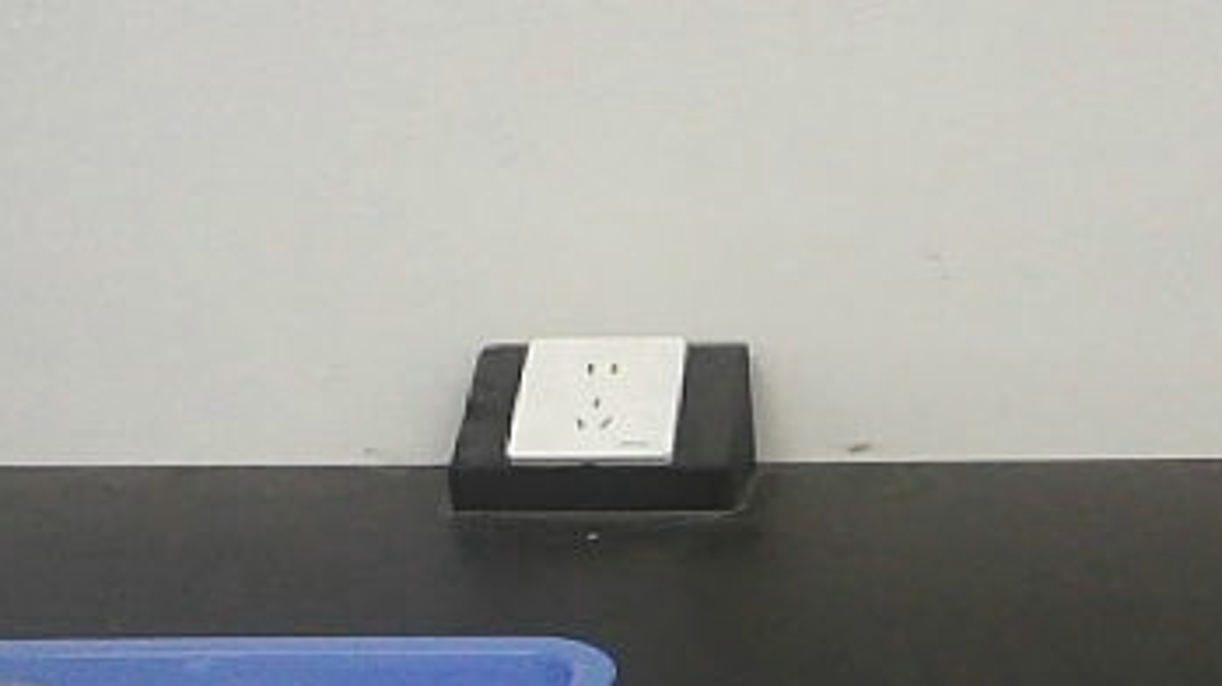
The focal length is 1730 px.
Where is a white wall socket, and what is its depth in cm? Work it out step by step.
Position in the image: (600, 397)
Edges: (516, 399), (681, 399)
Apparent size = 681 - 516 = 165 px
True size ~ 8.6 cm
Depth = focal length * true size / apparent size = 1730 * 8.6 / 165 = 90.2 cm
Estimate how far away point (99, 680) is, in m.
0.627
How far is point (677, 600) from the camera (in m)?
0.751
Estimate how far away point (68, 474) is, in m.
0.979
